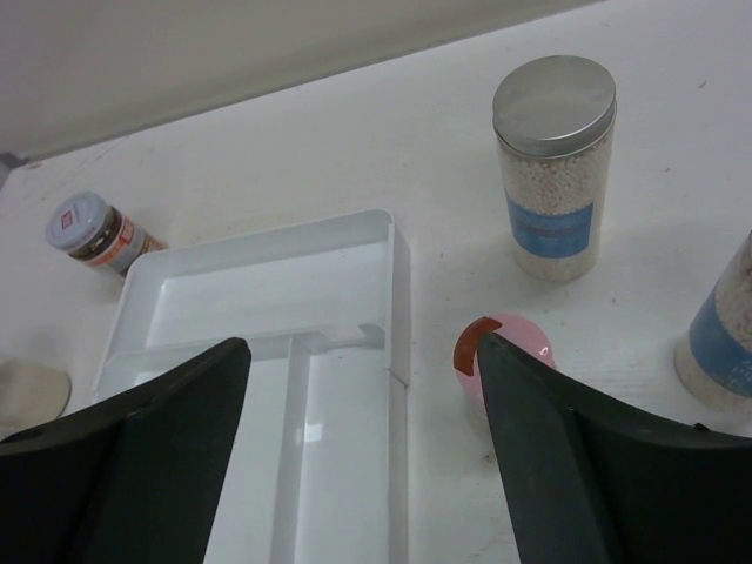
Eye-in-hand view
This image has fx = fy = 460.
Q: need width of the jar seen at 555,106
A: ~2.2 inches
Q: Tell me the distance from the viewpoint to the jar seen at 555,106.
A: ~8.7 inches
